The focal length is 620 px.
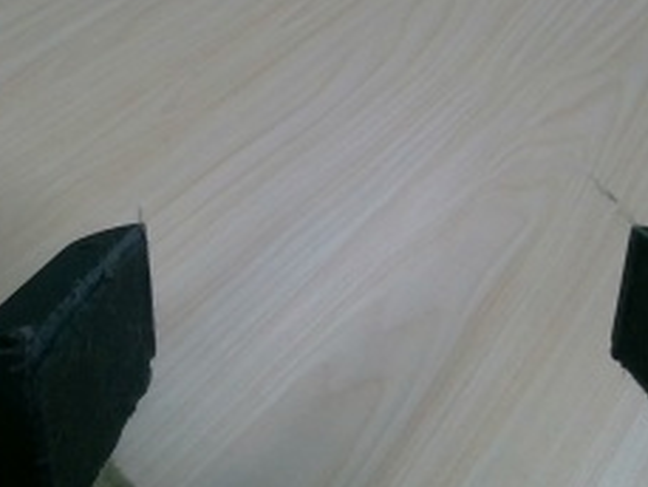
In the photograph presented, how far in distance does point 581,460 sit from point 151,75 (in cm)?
29.4

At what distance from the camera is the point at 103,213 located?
0.30 m

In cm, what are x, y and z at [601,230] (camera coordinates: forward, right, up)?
(30.0, 13.6, 0.6)

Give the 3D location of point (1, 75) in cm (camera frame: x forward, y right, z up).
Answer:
(35.2, -18.6, 9.7)

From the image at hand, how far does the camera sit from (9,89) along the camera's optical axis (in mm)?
345

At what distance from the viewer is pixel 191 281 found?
27.9 cm

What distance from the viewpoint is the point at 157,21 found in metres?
0.38

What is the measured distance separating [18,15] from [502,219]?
1.049 ft

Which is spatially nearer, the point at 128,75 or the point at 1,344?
the point at 1,344

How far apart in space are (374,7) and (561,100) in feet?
0.44

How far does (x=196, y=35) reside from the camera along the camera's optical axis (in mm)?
374

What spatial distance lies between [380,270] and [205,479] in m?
0.12

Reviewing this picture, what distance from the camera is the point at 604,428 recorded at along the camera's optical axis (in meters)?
0.25

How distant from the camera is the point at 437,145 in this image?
32.8cm

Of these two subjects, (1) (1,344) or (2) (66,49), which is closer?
(1) (1,344)

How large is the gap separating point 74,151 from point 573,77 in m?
0.29

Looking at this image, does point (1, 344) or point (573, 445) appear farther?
point (573, 445)

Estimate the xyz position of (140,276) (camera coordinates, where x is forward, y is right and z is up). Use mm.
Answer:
(95, -28, -5)

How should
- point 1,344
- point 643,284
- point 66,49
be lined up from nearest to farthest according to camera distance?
point 1,344 → point 643,284 → point 66,49

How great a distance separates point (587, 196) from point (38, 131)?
29.0 centimetres

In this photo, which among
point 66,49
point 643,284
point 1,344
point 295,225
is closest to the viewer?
point 1,344

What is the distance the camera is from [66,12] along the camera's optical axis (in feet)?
1.26

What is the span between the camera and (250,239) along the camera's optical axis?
292 mm
